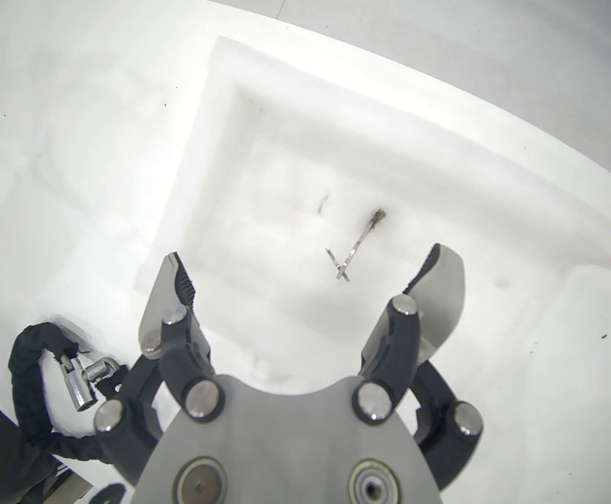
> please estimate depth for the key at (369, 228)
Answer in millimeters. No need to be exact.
151 millimetres
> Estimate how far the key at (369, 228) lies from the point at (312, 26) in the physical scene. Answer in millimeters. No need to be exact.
201 millimetres
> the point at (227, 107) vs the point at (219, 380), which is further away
the point at (227, 107)
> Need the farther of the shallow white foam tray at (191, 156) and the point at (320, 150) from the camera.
the shallow white foam tray at (191, 156)
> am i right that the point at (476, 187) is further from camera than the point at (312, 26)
no
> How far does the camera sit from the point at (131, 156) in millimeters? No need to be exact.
187 millimetres
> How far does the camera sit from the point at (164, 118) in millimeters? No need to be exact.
177 millimetres
